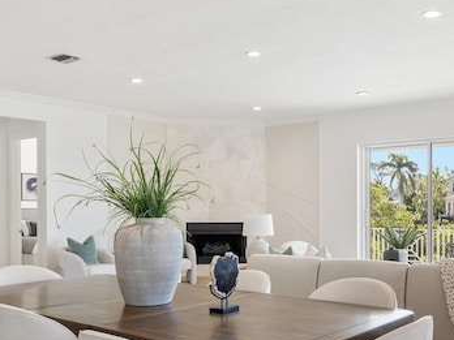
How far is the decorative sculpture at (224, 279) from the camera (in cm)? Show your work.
Endpoints: (225, 252), (224, 314)
Physical span ≈ 26.2 cm
Apparent span = √((225 - 224)² + (314 - 252)²) = 62 px
Focal length ≈ 530 px
Depth = focal length · physical span / apparent span = 530 · 26.2 / 62 = 224.0 cm
